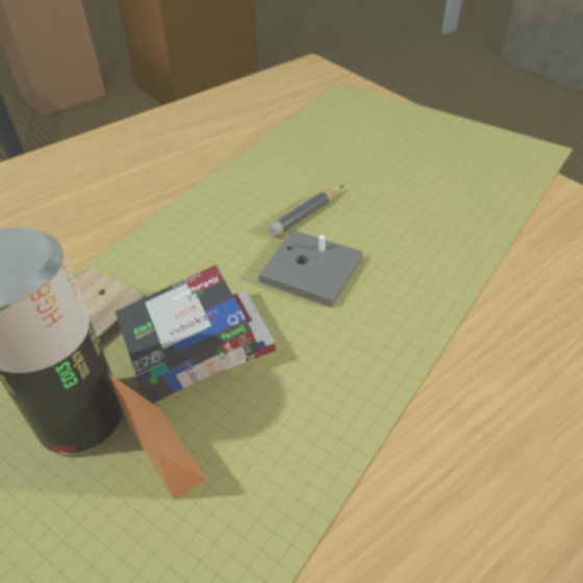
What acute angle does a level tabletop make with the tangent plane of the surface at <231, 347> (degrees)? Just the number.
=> 90
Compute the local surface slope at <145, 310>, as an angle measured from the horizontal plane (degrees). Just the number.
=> 10
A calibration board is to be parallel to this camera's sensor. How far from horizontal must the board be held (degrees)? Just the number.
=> 45
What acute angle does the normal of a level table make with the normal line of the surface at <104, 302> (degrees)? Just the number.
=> 0
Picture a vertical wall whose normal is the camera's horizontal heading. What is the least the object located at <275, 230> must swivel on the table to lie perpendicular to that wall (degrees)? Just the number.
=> 45
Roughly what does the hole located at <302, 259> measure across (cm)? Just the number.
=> 1
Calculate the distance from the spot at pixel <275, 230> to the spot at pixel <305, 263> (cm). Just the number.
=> 4
